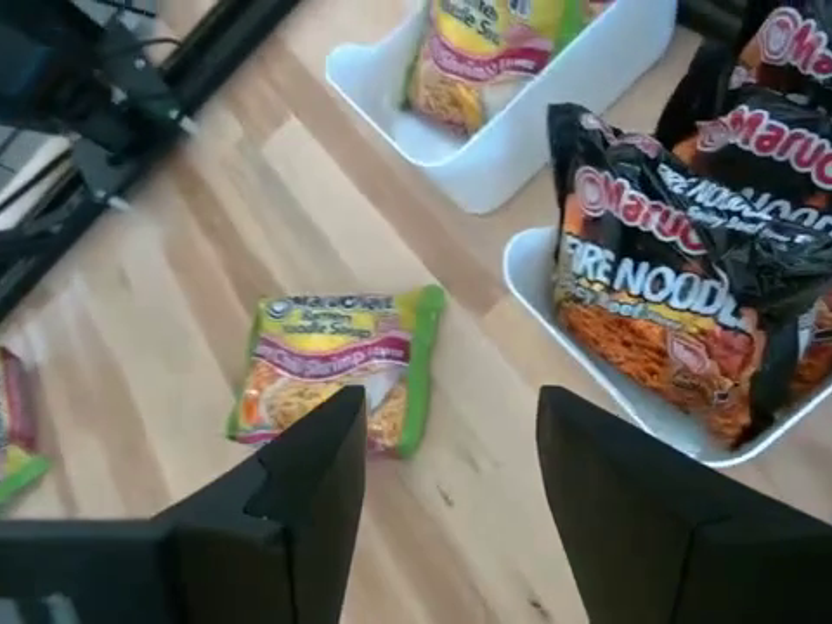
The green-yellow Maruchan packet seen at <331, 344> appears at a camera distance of 36.4 centimeters.
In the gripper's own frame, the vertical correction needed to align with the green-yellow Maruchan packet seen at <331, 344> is 8.8 centimeters down.
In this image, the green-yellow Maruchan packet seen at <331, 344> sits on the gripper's left.
